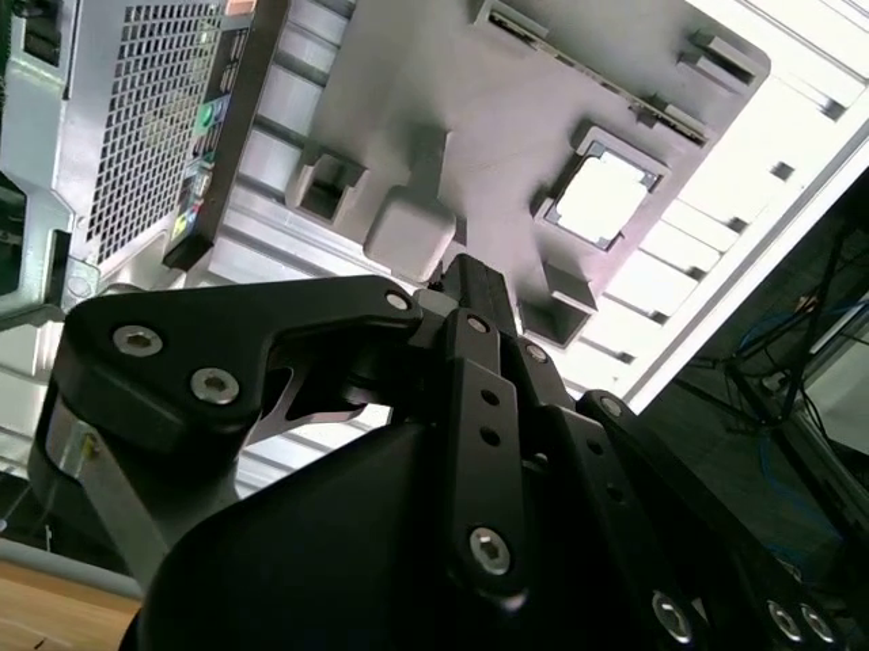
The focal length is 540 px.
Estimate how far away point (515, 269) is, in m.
0.364
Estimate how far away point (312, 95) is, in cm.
31.6
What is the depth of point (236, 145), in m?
0.315
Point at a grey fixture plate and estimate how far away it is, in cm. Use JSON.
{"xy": [417, 67], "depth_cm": 30.1}
